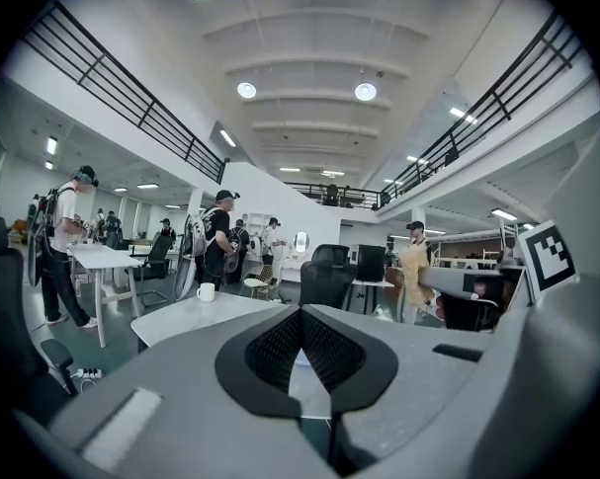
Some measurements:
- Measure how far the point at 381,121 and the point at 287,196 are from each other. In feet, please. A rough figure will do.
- Around 15 ft.
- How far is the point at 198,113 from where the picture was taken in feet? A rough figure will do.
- Around 9 ft.
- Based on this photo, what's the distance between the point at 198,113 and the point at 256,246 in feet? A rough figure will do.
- Around 13 ft.
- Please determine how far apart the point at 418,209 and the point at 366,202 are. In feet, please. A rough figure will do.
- Around 8 ft.
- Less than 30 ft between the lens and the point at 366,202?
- Yes.
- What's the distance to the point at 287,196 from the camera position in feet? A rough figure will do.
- Around 14 ft.
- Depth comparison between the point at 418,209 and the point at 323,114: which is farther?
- The point at 323,114.
